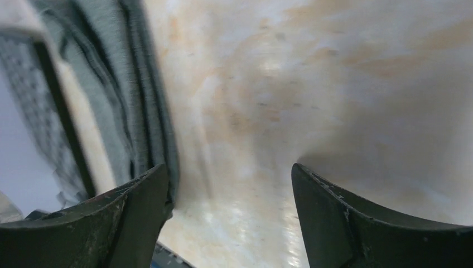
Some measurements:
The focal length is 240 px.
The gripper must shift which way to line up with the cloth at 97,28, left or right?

Left

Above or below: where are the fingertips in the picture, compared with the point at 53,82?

Below

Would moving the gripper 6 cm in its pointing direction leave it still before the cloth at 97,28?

Yep

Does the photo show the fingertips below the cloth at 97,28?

Yep

